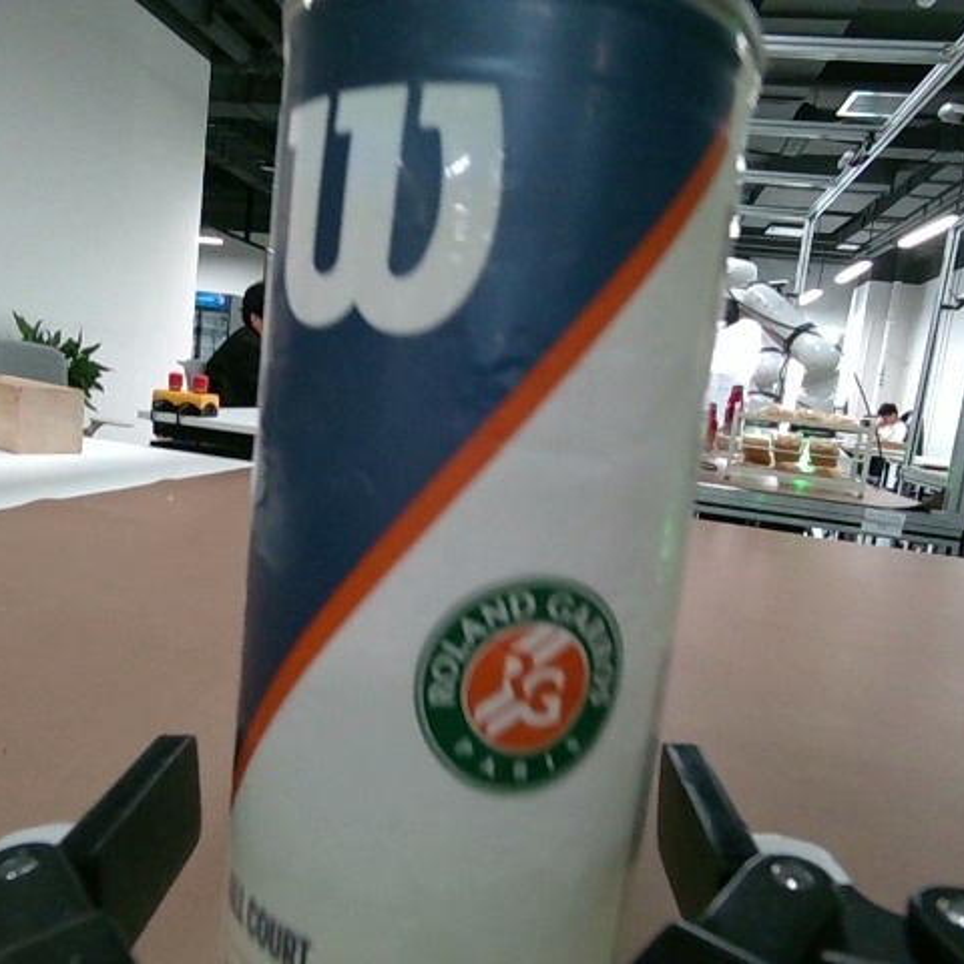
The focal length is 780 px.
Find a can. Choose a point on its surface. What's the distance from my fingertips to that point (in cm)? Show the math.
Where the fingertips would meet: pixel (429, 785), depth: about 16.4 cm
Can: pixel (505, 171), depth: about 8.7 cm
Ahead = object depth - fingertip depth = 8.7 - 16.4 = -7.7 cm
Right of the fingertips: about 1.3 cm
Down from the fingertips: about -9.8 cm
Straight-line distance = sqrt(ahead^2 + right^2 + down^2) = sqrt((-7.7)^2 + 1.3^2 + (-9.8)^2) = 12.5 cm
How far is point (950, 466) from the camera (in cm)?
161.1
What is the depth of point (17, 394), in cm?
103.4
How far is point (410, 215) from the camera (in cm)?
9.0
